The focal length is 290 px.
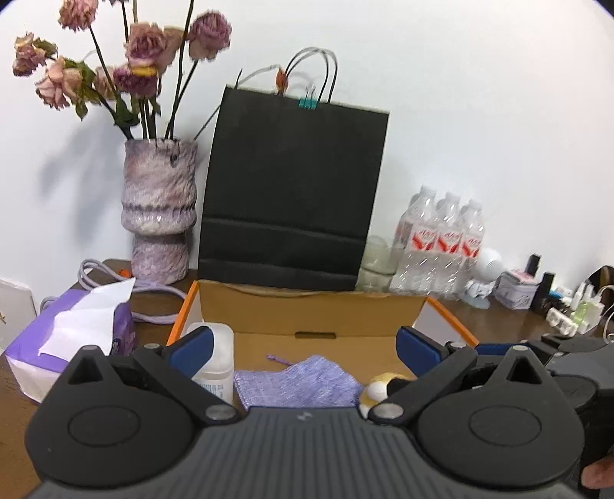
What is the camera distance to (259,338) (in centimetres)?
36.1

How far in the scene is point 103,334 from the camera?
0.659 feet

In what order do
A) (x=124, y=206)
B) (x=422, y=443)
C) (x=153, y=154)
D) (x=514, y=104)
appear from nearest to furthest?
(x=422, y=443), (x=153, y=154), (x=124, y=206), (x=514, y=104)

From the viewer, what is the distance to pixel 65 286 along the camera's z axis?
52.8 centimetres

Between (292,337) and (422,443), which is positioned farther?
(292,337)

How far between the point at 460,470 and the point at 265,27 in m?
0.59

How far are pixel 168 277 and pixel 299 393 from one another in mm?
300

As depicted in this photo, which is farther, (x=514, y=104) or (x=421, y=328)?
(x=514, y=104)

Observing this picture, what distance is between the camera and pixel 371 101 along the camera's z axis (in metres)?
0.47

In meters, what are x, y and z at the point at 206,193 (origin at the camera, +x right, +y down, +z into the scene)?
(-0.142, -0.093, 0.388)

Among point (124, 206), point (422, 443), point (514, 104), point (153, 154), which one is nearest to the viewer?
point (422, 443)

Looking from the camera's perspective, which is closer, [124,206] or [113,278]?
[124,206]

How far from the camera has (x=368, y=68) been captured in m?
0.44

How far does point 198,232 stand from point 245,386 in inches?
13.93

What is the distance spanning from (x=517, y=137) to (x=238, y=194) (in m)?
0.64

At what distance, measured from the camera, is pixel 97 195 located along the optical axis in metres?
0.47

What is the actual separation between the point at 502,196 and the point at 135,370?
0.73 metres

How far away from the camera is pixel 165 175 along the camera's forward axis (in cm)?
37.1

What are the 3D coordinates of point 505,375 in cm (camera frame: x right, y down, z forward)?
(6.1, 3.6, 6.6)

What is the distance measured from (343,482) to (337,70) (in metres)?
0.56

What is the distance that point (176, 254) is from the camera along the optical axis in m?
0.45

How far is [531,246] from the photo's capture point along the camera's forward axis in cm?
60.9

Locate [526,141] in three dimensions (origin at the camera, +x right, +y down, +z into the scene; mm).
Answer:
(545, -288, 505)
